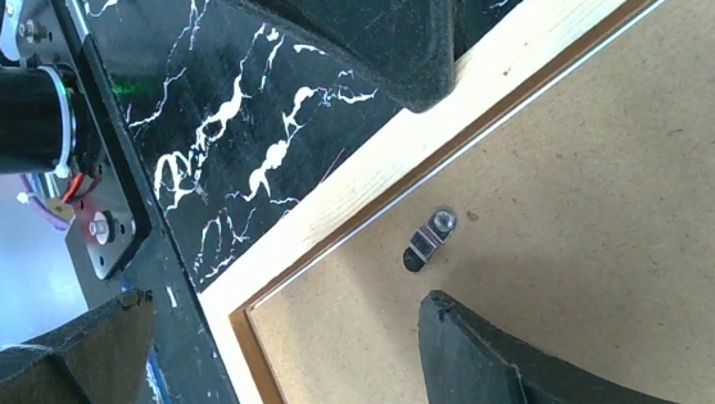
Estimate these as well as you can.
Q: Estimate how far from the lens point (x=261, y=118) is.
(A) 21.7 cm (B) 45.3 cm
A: A
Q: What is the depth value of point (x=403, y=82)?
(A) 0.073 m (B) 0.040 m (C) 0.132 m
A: C
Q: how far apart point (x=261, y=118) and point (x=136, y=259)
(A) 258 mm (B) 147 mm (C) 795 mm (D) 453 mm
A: B
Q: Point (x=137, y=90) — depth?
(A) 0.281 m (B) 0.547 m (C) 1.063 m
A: A
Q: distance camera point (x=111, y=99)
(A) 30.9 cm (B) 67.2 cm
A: A
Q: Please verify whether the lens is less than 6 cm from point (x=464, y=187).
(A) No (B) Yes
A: A
